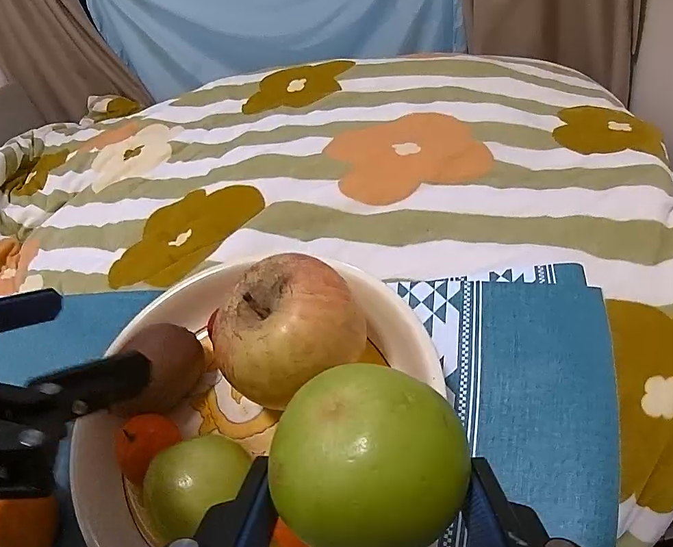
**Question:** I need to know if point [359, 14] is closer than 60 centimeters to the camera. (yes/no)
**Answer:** No.

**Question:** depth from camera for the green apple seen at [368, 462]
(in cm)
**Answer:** 8.0

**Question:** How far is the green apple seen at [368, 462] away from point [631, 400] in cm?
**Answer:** 38.2

